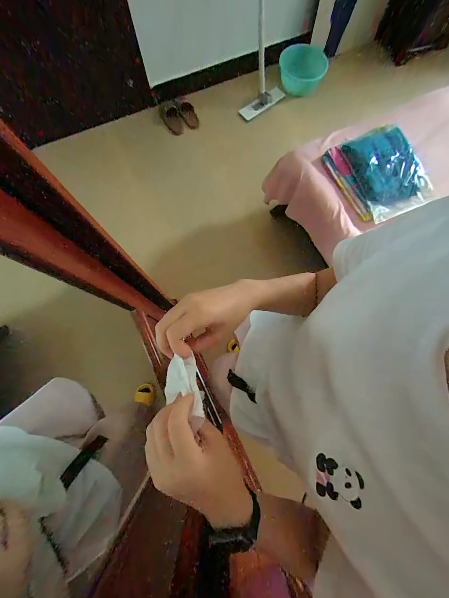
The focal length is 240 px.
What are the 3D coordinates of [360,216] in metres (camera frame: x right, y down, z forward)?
(0.514, -0.313, 0.915)

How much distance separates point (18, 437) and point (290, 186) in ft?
4.341

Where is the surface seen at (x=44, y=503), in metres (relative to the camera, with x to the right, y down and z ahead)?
(-0.312, 0.355, 0.419)

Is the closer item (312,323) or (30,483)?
(312,323)

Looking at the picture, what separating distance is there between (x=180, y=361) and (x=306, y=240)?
1.028 meters

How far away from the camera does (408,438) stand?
191mm

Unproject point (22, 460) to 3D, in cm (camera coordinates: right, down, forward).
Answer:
(-37.6, 30.2, 45.1)

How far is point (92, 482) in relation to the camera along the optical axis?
477 millimetres

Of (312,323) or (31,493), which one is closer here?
(312,323)

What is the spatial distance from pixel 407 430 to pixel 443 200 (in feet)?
0.688

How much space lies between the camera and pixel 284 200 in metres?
1.301

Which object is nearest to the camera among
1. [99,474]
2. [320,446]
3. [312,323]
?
[320,446]

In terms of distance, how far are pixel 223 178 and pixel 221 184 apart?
0.063 m

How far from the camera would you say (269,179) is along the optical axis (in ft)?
3.802

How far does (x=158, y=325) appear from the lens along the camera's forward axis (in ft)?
0.871

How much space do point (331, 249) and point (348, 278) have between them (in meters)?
0.927

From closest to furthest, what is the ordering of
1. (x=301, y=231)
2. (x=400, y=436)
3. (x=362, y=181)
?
1. (x=400, y=436)
2. (x=362, y=181)
3. (x=301, y=231)

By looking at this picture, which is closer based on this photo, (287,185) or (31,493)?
(31,493)

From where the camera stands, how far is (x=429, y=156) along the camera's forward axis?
1063 mm

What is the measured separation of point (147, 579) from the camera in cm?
29.5

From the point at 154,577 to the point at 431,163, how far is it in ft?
5.270

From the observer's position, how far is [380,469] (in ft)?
0.651

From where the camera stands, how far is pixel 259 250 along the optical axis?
125.7cm
